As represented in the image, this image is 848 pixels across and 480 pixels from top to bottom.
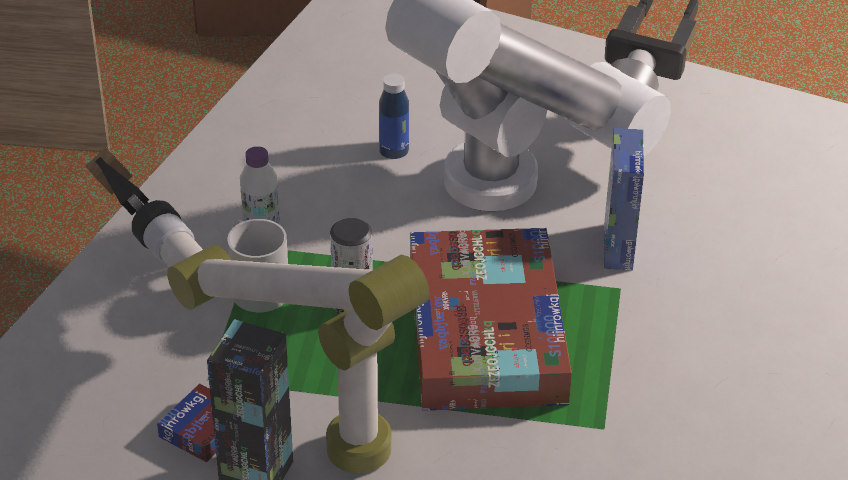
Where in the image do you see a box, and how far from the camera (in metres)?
(623, 198), 2.345 metres

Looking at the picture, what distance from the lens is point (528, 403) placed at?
2230 mm

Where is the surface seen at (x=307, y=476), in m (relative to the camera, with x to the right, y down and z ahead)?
(-0.139, 0.281, 2.146)

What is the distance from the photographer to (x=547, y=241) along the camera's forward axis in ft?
7.816

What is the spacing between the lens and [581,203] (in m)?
2.531

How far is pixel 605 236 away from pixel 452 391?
0.362m

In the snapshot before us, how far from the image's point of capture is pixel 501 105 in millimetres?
2409

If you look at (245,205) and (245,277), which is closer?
(245,277)

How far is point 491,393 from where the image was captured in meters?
2.214

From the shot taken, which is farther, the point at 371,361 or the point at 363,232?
the point at 363,232

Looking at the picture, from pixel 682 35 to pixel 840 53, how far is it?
1.370 metres

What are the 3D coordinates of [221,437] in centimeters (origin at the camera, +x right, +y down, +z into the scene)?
(-23.2, 22.6, 206.6)

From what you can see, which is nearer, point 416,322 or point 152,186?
point 416,322

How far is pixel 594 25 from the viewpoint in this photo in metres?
3.937

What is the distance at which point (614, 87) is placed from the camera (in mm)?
2462

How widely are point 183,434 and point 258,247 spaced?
1.052 feet

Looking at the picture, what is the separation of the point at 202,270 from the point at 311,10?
31.62 inches

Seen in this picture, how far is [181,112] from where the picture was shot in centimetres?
368.8
